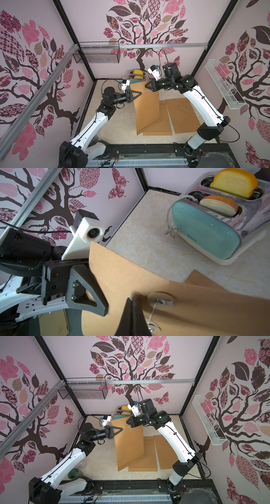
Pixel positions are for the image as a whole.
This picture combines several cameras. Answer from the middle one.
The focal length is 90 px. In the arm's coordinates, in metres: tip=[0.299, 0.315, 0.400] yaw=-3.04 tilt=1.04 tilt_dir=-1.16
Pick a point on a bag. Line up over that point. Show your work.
Bag: pixel (124, 272)
Spot straight below the gripper: (173, 304)
Offset right in the picture ~ -0.004 m
Offset up in the picture ~ 0.027 m
Picture right, in the arm's axes = (cos(yaw), sin(yaw)) = (cos(-3.04), sin(-3.04)) = (-0.995, -0.101)
Picture up, in the arm's axes = (-sin(yaw), cos(yaw)) = (0.101, -0.995)
Move = offset right * picture right + offset up * picture up = -0.004 * (-0.995, -0.101) + 0.027 * (0.101, -0.995) = (0.007, -0.026) m
Goal = tip + move = (0.299, 0.315) + (0.007, -0.026) = (0.306, 0.289) m
Distance to move = sqrt(0.007**2 + (-0.026)**2) = 0.027 m
Lined up before moving (within 0.02 m)? 0.027 >= 0.02, so no
